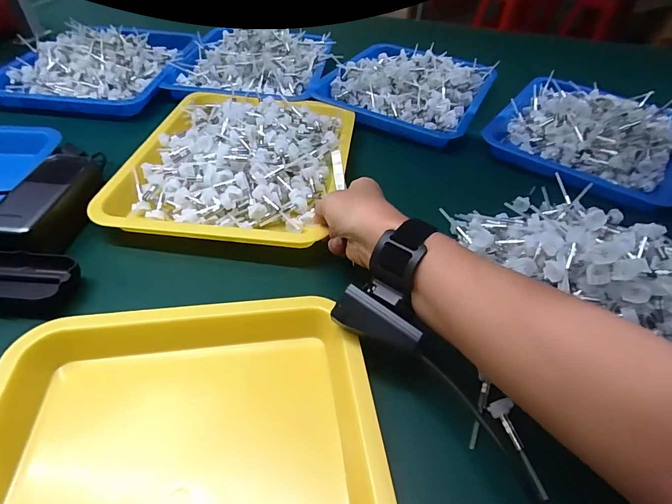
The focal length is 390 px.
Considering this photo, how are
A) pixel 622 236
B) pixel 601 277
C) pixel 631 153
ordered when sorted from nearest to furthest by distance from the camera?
pixel 601 277, pixel 622 236, pixel 631 153

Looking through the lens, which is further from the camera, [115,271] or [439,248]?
[115,271]

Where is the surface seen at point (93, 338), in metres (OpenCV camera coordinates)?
(-0.198, 0.070, 0.314)

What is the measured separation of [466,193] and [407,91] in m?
0.194

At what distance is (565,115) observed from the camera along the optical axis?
564 mm

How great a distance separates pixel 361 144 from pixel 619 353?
22.25 inches

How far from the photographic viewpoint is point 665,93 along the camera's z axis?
6.262 ft

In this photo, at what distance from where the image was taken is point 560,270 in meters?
0.347

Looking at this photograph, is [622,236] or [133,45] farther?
[133,45]

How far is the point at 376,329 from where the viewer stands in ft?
0.946

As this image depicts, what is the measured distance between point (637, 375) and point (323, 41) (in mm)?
796

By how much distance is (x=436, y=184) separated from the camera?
26.54 inches

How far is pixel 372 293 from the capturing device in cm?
29.7

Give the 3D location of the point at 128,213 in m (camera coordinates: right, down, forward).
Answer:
(-0.227, -0.043, 0.423)

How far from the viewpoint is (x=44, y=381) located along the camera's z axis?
0.286 m

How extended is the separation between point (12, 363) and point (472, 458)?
0.338 m

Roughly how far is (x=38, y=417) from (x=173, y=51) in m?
0.689

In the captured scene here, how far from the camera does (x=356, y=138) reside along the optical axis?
688mm

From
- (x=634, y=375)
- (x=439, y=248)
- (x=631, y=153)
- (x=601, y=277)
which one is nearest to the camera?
(x=634, y=375)

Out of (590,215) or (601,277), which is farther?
(590,215)

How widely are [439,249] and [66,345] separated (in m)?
0.293

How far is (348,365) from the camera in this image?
0.969 ft

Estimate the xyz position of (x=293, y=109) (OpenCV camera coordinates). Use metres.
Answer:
(-0.062, -0.209, 0.565)
